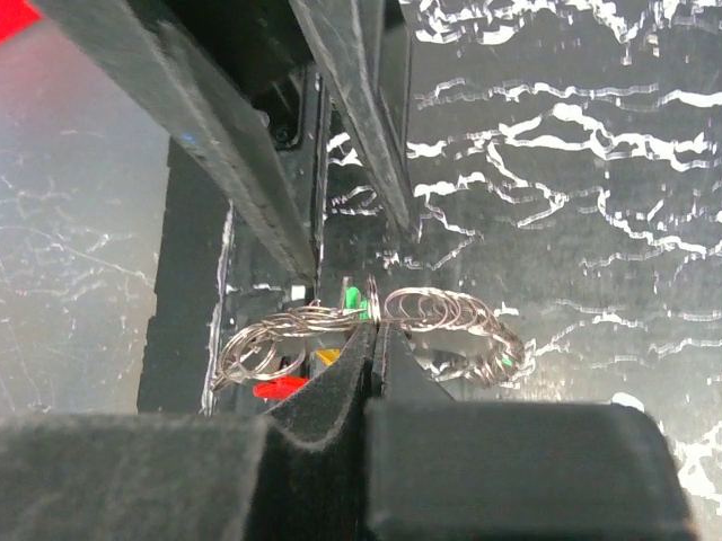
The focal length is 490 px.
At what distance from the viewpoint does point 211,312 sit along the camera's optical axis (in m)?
0.366

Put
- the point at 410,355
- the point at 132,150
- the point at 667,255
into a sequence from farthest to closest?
the point at 132,150 > the point at 667,255 > the point at 410,355

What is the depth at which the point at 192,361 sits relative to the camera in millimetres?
359

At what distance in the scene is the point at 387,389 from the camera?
0.091 meters

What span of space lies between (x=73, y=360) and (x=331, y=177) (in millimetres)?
235

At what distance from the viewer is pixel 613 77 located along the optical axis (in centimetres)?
35.7

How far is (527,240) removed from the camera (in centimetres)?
33.6

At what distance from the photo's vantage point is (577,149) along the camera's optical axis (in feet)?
1.139

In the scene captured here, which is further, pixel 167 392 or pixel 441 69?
pixel 441 69

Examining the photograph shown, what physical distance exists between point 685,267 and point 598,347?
8.2cm

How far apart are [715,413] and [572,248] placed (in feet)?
0.444

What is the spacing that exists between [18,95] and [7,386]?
0.857 feet

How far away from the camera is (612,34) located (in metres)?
0.367

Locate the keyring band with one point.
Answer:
(266,328)

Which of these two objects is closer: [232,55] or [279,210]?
[279,210]

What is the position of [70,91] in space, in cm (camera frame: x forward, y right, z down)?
(45.6, -25.6, -15.9)

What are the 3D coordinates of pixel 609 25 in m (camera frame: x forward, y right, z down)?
(0.370, 0.197, -0.194)

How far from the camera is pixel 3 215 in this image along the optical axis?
1.415 feet
